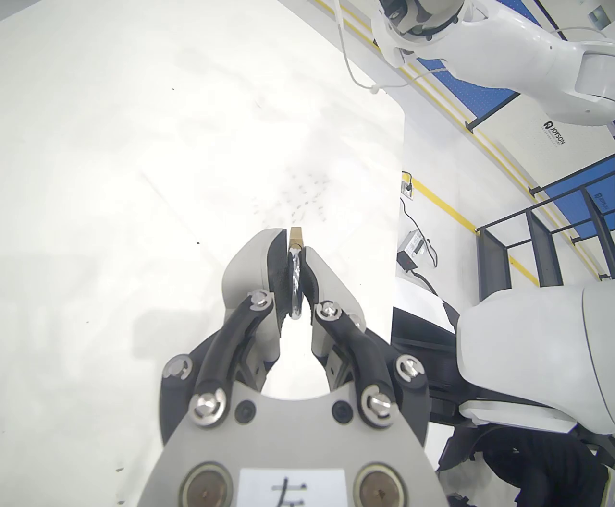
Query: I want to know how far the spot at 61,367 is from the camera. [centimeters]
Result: Somewhere near 15.5cm.
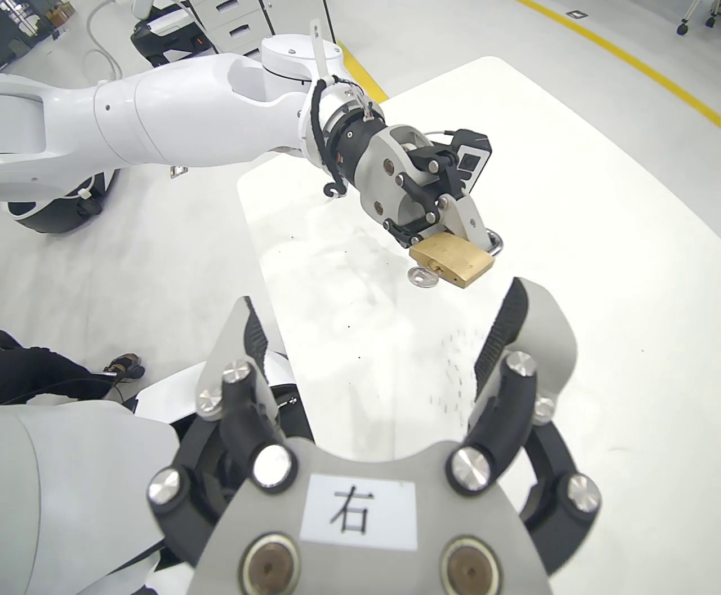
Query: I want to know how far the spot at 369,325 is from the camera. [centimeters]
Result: Somewhere near 36.8cm.
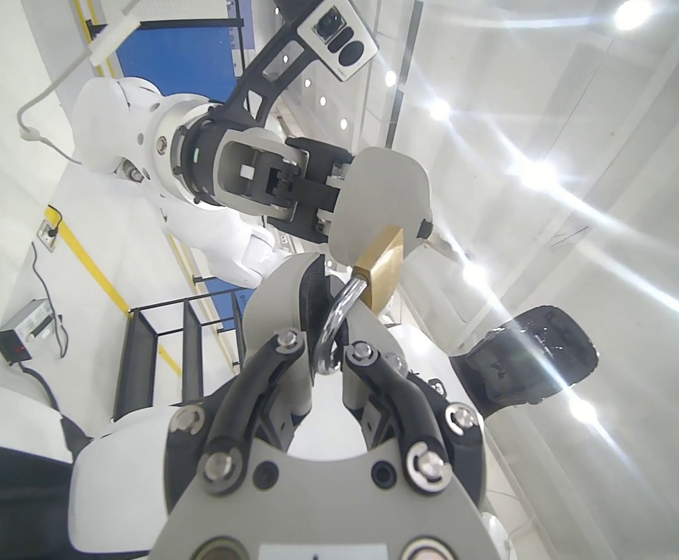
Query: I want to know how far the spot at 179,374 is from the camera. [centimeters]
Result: Somewhere near 289.8cm.
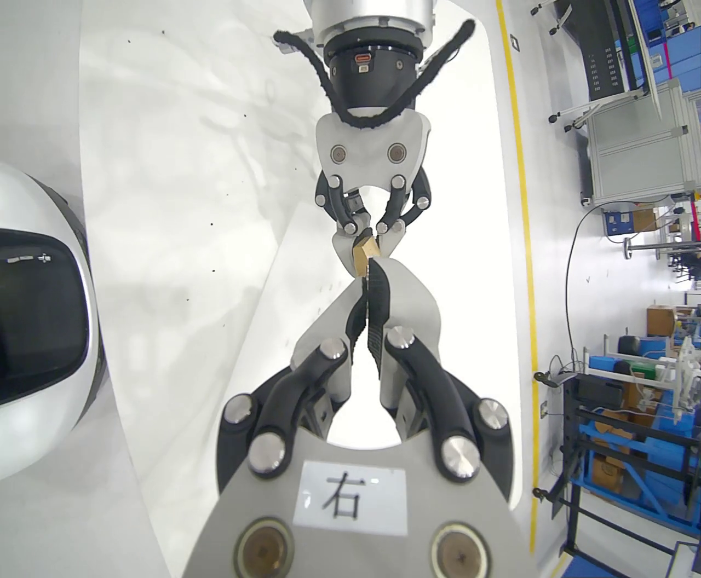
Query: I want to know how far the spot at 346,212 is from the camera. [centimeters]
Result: Somewhere near 18.5cm.
